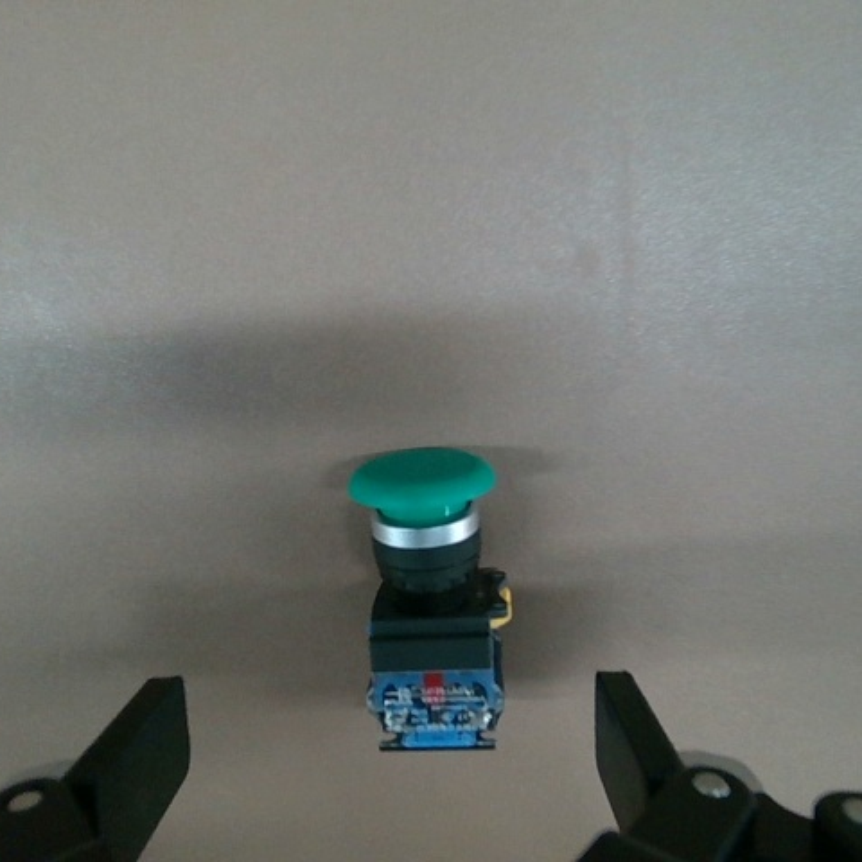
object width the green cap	37mm.
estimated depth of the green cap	171mm.
